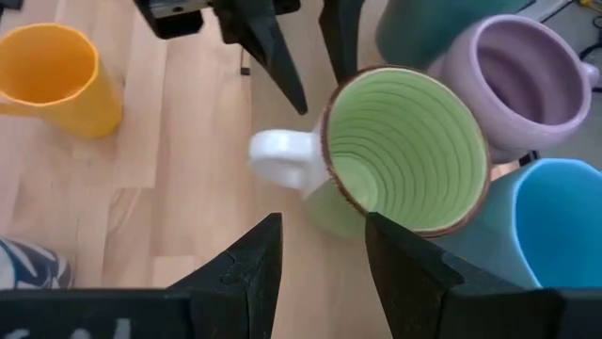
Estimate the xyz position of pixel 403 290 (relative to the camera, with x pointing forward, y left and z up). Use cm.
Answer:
(7.8, -2.7, -3.0)

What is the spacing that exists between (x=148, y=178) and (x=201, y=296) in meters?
0.362

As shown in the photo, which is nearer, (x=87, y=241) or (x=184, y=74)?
(x=87, y=241)

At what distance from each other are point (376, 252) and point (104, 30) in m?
0.467

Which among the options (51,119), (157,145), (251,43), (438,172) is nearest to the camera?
(438,172)

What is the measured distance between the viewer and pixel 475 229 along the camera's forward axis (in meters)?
0.181

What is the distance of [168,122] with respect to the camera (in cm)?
38.4

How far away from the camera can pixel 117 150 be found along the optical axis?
0.362 metres

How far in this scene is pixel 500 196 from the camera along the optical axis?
168 mm

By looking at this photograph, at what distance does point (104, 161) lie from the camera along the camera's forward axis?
0.355m

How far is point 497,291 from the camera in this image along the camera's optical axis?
5.7 centimetres

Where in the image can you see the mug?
[400, 150]

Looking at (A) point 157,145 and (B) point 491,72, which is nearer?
(B) point 491,72

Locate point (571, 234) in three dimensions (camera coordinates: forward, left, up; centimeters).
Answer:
(19.7, -17.6, -4.0)

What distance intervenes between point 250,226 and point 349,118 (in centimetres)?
23.6

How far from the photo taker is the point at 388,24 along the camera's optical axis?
0.888 feet

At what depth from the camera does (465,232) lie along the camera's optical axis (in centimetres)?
19.0

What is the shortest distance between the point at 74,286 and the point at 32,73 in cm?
21.8
